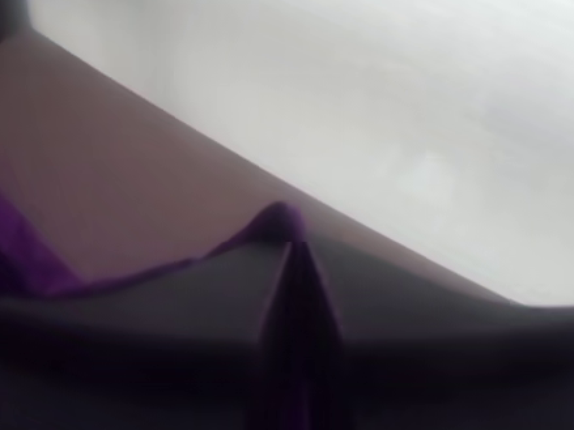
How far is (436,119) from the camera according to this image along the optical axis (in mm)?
448

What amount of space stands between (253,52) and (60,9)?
0.559 m

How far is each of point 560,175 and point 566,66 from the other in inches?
4.86

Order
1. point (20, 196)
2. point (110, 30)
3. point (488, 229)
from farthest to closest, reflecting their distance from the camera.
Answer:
point (110, 30), point (488, 229), point (20, 196)

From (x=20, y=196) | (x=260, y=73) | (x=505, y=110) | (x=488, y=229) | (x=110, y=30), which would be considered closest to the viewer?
(x=505, y=110)

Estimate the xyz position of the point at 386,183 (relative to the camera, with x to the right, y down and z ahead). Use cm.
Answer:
(12.5, -3.8, 55.6)

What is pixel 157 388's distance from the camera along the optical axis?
0.138ft

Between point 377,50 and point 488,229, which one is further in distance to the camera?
point 488,229

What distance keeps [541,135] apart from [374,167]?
217 millimetres

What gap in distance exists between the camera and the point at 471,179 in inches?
18.55

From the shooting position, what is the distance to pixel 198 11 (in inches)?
21.76

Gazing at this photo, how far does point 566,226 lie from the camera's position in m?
0.429

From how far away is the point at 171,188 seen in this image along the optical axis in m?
0.453

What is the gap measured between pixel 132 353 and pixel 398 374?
2.5 cm

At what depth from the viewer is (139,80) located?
0.769m

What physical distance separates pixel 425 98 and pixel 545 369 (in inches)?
17.21

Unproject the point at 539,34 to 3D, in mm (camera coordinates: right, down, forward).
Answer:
(219, -146, 319)

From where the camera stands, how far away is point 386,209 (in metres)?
0.586

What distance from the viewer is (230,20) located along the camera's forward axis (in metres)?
0.530

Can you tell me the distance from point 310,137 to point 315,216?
183 mm

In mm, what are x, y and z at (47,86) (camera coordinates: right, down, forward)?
(-340, -165, 551)

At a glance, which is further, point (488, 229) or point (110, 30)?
point (110, 30)

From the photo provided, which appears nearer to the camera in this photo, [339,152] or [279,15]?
[279,15]
